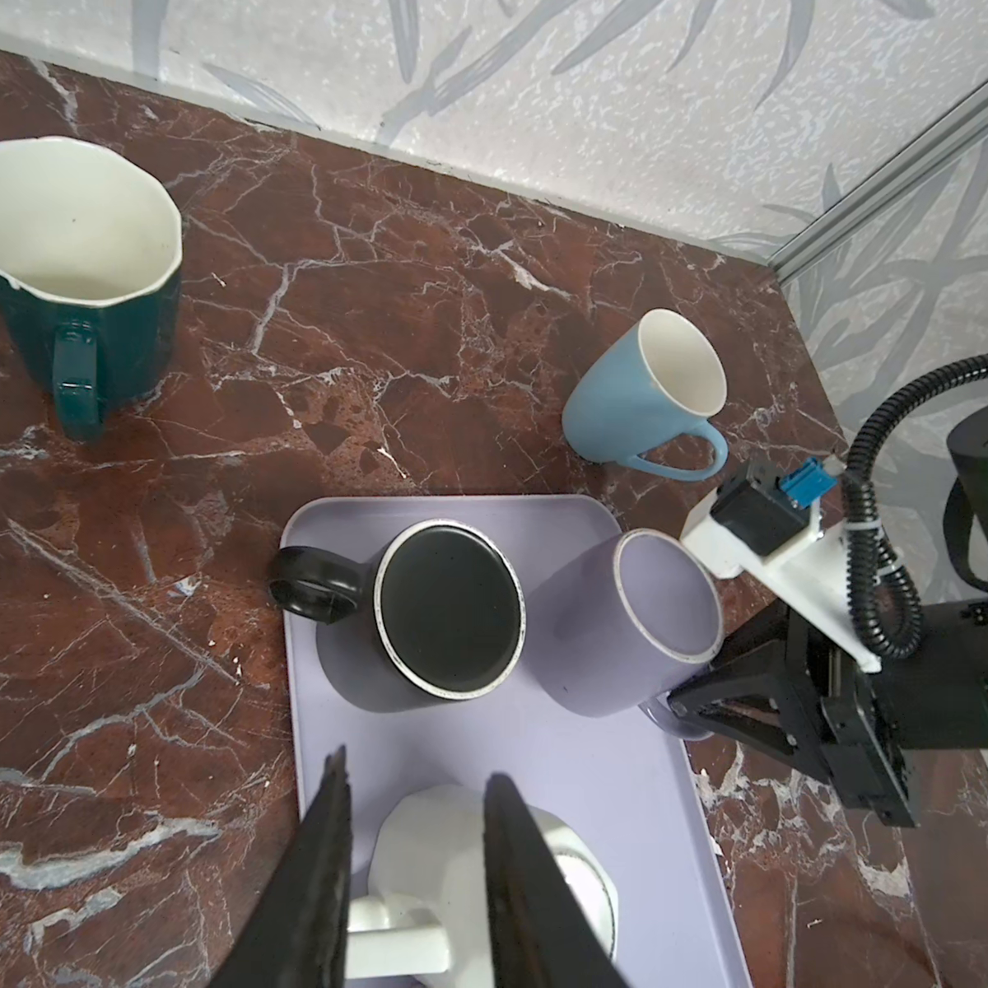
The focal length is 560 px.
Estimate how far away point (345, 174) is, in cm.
47.5
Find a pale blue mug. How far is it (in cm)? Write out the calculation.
Position in the image: (640, 385)
Edges: (584, 376), (722, 405)
Span in the image = √((722 − 584)² + (405 − 376)²) = 141 px
Actual span ≈ 9.9 cm
Depth = focal length × actual span / span in the image = 560 × 9.9 / 141 = 39.3 cm
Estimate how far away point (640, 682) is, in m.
0.323
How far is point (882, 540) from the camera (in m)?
0.236
